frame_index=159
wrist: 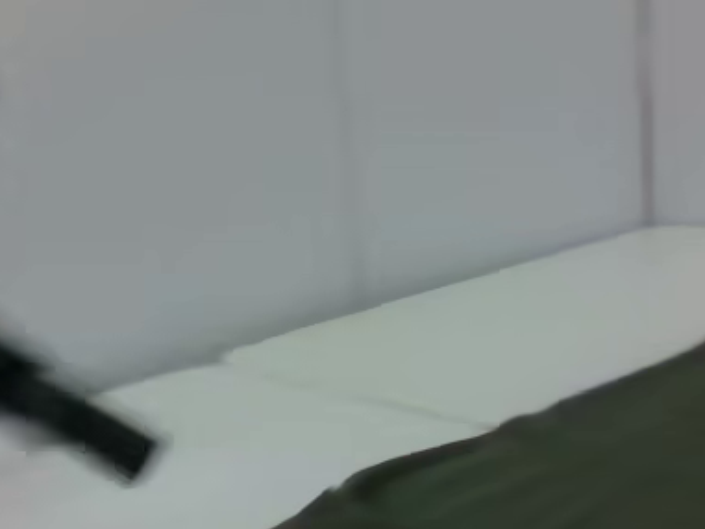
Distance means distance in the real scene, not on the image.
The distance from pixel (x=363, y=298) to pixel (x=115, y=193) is 28.6 cm.
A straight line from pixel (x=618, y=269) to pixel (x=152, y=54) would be 49.9 cm long.
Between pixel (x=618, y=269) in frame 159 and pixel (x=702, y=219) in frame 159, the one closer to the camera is pixel (x=618, y=269) in frame 159.
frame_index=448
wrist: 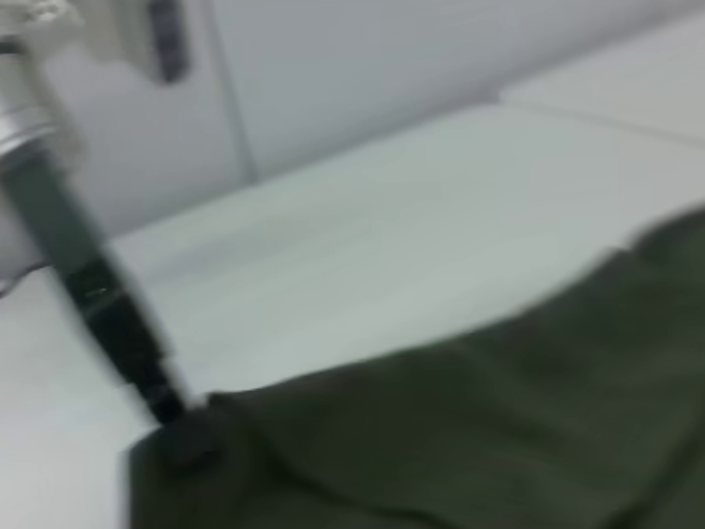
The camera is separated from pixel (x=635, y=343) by 48.9 cm.
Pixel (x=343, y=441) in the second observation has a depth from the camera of 46.2 cm.
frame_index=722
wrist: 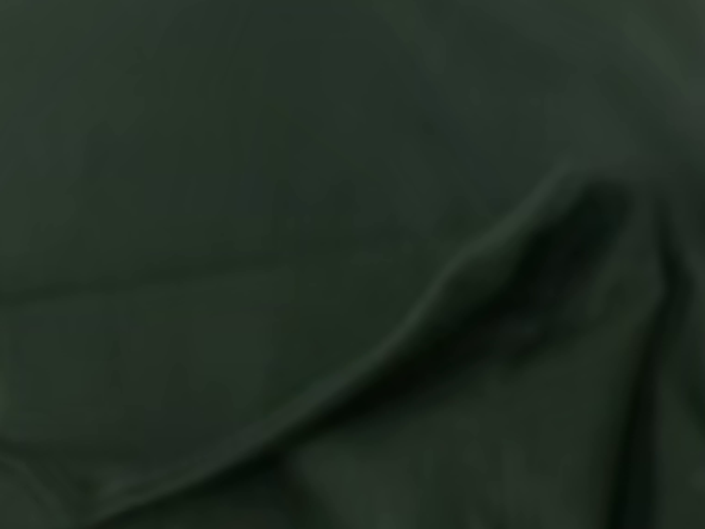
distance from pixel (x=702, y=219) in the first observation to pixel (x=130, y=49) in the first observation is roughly 69.9 cm
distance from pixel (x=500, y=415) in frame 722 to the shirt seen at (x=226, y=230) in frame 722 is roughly 11.5 cm
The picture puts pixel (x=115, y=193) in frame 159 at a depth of 88.9 cm.
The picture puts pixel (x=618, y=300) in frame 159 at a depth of 98.4 cm.
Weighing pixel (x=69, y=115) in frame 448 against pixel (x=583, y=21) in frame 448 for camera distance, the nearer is pixel (x=69, y=115) in frame 448.
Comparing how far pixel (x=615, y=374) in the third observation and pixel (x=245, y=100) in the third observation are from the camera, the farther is pixel (x=245, y=100) in the third observation.
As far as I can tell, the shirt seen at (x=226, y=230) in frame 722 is 34.5 cm from the camera.
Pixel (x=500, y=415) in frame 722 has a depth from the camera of 27.1 cm.
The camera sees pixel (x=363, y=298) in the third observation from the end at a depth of 107.3 cm.
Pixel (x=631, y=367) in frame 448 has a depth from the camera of 47.3 cm.
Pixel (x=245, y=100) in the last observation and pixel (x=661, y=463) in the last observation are 18.1 cm apart.
